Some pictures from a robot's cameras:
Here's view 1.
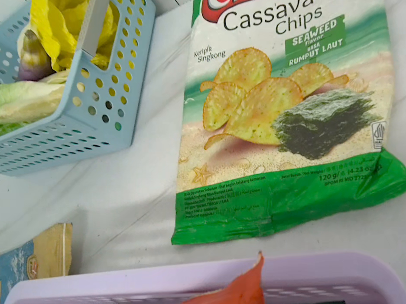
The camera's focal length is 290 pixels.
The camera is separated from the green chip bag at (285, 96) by 0.22 meters.
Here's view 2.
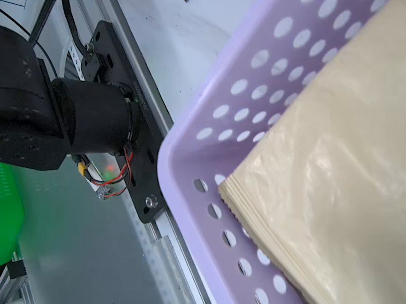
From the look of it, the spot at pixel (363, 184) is 0.10 meters from the camera.
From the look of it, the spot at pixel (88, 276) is 0.42 meters from the camera.
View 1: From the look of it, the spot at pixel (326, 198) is 0.17 meters from the camera.
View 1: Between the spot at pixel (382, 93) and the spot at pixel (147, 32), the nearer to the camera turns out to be the spot at pixel (382, 93).
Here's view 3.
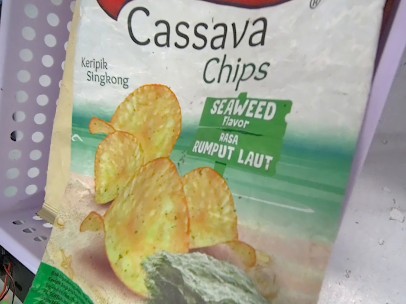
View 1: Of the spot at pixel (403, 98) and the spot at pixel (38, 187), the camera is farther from the spot at pixel (38, 187).
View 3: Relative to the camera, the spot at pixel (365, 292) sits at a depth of 0.17 meters.
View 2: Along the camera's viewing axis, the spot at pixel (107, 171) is 0.35 meters out.
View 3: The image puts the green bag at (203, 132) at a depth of 0.15 meters.
